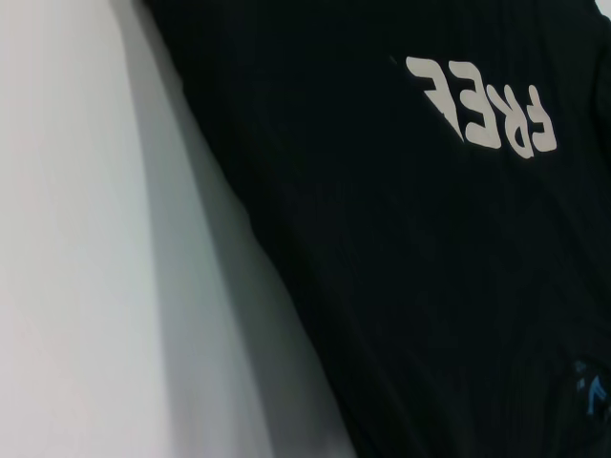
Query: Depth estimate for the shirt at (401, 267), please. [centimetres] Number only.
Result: 24.9
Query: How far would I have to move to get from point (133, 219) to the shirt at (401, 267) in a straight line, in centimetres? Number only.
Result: 11.8
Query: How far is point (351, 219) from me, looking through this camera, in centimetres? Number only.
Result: 23.7
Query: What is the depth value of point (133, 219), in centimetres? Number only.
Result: 18.4
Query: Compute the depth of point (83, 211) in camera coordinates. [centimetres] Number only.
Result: 17.5
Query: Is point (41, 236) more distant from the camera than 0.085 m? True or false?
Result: true
